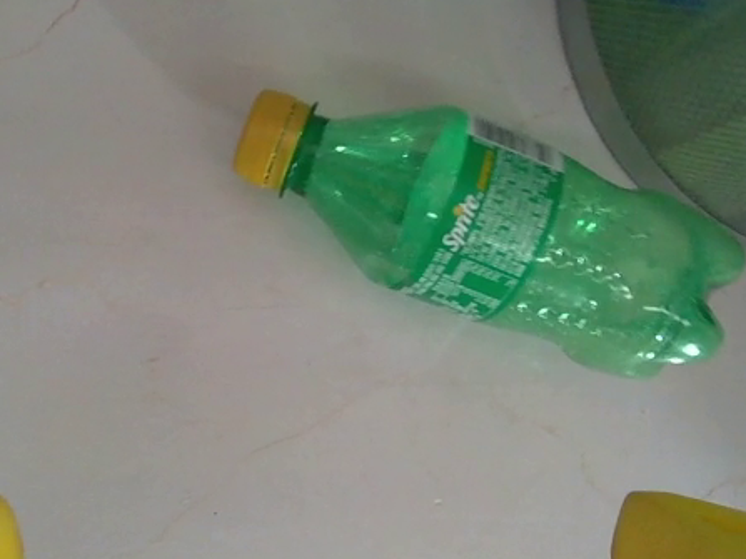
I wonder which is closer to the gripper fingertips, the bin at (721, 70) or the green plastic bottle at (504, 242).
If you compare the bin at (721, 70) and the green plastic bottle at (504, 242), the one nearest the gripper jaws is the green plastic bottle.
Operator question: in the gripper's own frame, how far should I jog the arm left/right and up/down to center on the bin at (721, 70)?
The in-plane displacement from the gripper axis to the bin at (721, 70) amounts to 0.131 m right and 0.044 m up.
